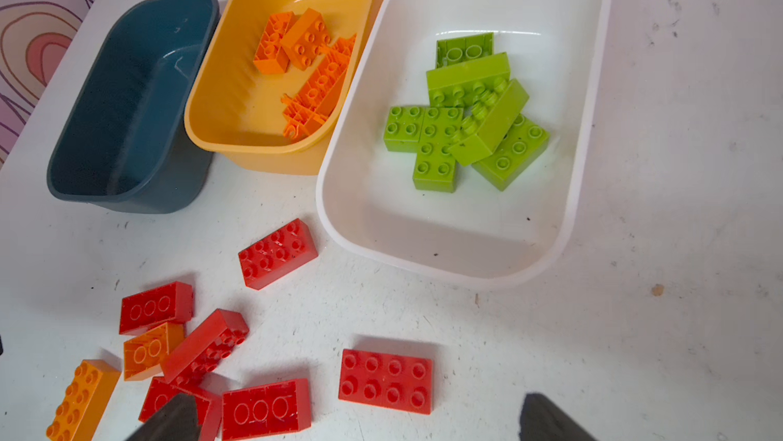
- For a person standing opposite the camera and facing it, which side of the studs-up red lego seen at (389, 381) is the orange brick seen at (72, 428) on from their point of view, right or left?
- right
- Gust hitting the dark teal tray seen at (127, 163) on its outward-facing side: would it move left or right in the photo?
- right
- Which way should the camera turn, left or right, for the dark teal tray seen at (127, 163) to leave the frame before whatever is at the centre of the current view does?
- right
- If I stand where the camera is, which way do I move my hand to go from the studs-up red lego seen at (389, 381) to the orange brick seen at (72, 428), left or right?
- left
